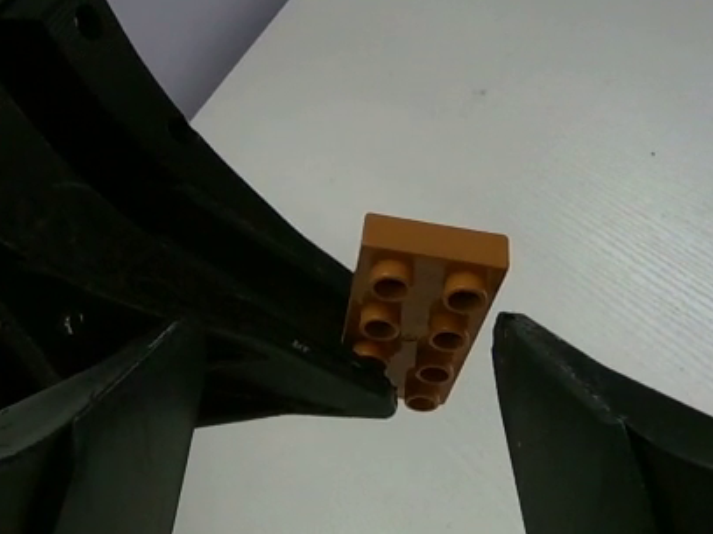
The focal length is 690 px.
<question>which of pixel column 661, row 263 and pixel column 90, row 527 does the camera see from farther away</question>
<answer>Pixel column 661, row 263</answer>
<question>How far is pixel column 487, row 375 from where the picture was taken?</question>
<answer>0.429 meters</answer>
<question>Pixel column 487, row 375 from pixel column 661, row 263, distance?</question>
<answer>0.121 meters</answer>
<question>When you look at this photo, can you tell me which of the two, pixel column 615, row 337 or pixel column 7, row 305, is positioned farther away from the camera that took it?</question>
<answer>Pixel column 615, row 337</answer>
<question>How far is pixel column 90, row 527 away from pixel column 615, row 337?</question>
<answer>0.358 meters</answer>
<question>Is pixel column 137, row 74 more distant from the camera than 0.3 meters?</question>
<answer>No</answer>
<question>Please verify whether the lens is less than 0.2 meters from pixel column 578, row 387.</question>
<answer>Yes</answer>
